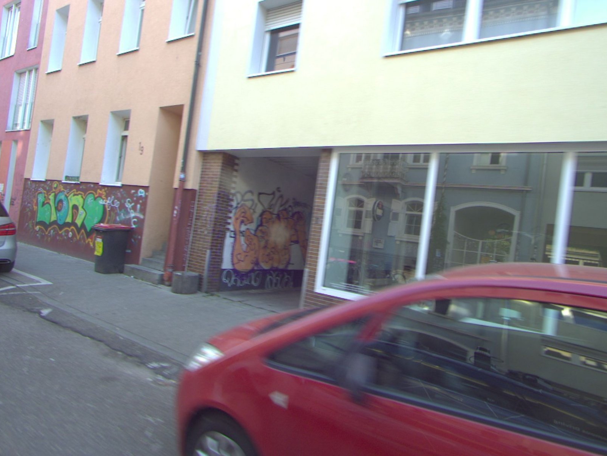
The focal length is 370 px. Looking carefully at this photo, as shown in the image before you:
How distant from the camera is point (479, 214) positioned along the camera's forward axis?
32.9 feet

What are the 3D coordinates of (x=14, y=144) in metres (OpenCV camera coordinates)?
(-10.18, -2.80, 13.83)

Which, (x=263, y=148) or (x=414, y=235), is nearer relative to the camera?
(x=263, y=148)

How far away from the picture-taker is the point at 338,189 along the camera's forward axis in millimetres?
6388

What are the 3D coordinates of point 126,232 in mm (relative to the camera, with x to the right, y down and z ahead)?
(-3990, 109, 8678)

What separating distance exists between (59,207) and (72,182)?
951 mm

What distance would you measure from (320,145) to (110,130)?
6.59 m

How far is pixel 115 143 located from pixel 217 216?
4408 mm

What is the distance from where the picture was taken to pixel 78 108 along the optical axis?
11.0 meters

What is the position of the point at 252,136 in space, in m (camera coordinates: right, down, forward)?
(-0.94, -1.64, 7.11)

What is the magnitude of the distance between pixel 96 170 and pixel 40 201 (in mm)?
3127

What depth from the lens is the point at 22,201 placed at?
12579 millimetres

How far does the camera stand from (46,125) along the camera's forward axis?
12455 millimetres

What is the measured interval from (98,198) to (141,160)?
75.1 inches

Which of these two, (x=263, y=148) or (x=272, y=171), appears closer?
(x=263, y=148)

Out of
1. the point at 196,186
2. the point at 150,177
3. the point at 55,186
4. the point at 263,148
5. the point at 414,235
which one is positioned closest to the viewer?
the point at 263,148

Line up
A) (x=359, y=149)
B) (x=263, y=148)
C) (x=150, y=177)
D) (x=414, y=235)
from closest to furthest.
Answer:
(x=359, y=149), (x=263, y=148), (x=150, y=177), (x=414, y=235)

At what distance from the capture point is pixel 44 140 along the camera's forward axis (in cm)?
1246

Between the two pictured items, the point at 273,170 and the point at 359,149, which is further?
the point at 273,170

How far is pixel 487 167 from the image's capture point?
6.99 m

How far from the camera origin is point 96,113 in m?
10.3

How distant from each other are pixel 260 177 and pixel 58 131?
702cm

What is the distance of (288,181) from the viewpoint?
9.62 metres
